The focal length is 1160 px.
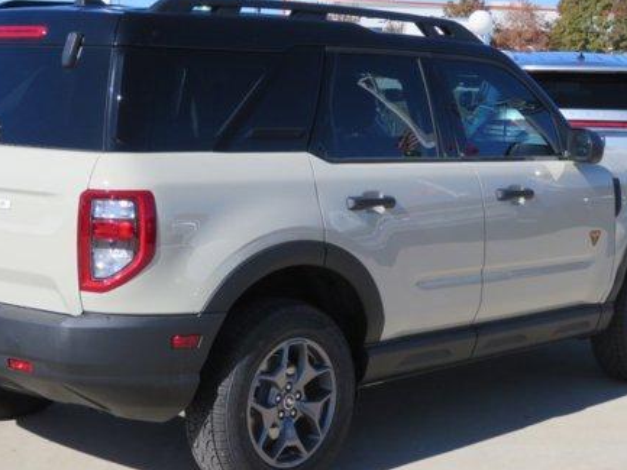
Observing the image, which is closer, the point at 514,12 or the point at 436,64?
the point at 436,64

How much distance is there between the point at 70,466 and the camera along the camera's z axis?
16.5 ft

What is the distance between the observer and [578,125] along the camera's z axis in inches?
404

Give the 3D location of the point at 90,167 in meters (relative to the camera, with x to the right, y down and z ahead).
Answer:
(-0.78, -0.24, 4.08)

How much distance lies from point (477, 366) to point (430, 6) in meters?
68.7

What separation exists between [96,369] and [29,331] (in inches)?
11.4

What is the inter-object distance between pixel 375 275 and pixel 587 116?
6.02 metres

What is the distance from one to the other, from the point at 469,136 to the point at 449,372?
75.6 inches

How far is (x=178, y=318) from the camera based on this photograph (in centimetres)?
415

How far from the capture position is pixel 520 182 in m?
5.52

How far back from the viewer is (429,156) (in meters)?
5.18

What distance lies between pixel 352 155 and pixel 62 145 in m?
1.24

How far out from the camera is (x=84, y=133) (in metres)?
4.20

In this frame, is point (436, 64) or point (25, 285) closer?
point (25, 285)

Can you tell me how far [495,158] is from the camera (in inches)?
217

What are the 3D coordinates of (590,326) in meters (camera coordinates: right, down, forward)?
(1.43, 0.47, 6.05)

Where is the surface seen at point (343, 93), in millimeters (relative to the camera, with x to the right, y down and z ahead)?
(128, -596, 4889)

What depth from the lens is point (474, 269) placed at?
5282 millimetres

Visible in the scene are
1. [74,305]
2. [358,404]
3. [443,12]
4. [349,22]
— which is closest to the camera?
[74,305]

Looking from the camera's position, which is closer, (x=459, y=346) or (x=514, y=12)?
(x=459, y=346)

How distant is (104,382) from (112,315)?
24 centimetres

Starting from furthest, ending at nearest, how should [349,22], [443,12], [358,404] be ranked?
[443,12], [358,404], [349,22]

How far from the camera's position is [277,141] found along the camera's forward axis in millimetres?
4586
